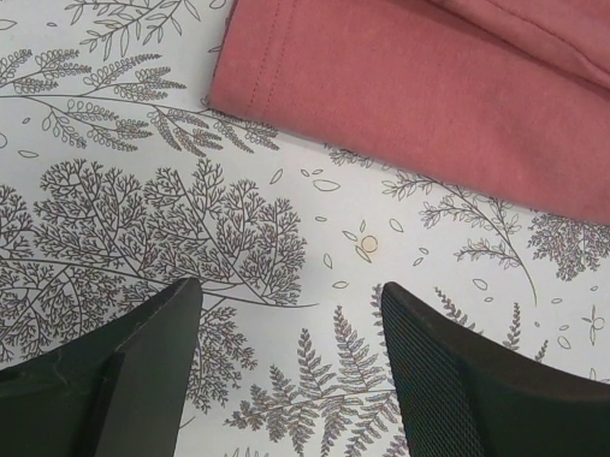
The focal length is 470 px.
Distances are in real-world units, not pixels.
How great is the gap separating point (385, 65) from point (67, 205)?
13.3cm

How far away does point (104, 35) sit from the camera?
0.17m

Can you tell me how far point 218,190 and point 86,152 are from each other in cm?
5.1

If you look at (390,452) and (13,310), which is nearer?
(13,310)

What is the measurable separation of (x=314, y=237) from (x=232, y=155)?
4.7 cm

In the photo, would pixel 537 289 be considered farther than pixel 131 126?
Yes

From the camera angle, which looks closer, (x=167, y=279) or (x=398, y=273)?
(x=167, y=279)

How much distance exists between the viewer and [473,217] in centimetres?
21.2

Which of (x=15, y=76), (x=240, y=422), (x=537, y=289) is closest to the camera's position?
(x=15, y=76)

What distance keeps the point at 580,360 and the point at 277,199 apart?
0.577 feet

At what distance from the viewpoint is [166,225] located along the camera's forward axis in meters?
0.18

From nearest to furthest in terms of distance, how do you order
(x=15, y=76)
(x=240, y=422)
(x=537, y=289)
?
1. (x=15, y=76)
2. (x=240, y=422)
3. (x=537, y=289)

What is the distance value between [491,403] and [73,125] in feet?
0.54

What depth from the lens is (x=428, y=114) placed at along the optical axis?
195 millimetres

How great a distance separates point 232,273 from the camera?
0.631 feet

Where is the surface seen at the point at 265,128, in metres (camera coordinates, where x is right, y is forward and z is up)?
(-0.016, 0.185, 0.039)

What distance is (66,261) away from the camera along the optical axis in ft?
0.58

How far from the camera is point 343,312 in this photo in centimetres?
20.6

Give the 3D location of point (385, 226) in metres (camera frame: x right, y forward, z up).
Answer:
(0.034, 0.203, 0.001)

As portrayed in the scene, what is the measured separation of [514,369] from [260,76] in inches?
5.05

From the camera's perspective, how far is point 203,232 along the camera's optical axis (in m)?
0.19

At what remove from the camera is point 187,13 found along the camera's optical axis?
172mm

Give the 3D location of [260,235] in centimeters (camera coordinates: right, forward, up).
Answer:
(-1.8, 19.2, -0.3)
